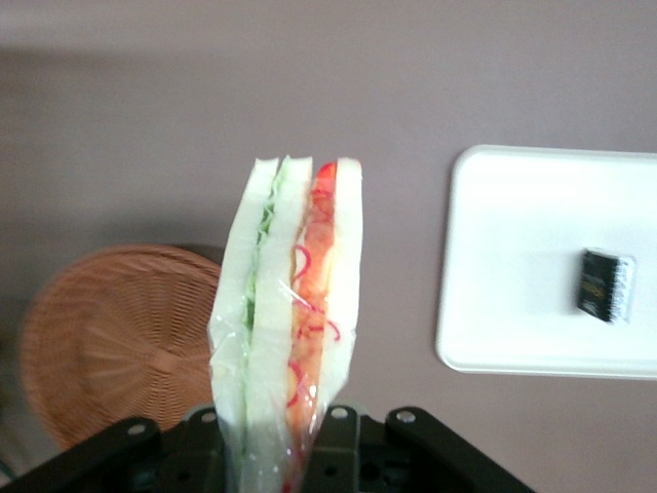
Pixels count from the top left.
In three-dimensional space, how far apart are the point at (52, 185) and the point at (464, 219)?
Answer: I get 47.7 cm.
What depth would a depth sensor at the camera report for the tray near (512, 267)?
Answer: It's about 47.0 cm away.
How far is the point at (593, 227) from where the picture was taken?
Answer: It's roughly 46.1 cm from the lens.
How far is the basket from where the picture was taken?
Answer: Roughly 47.4 cm.
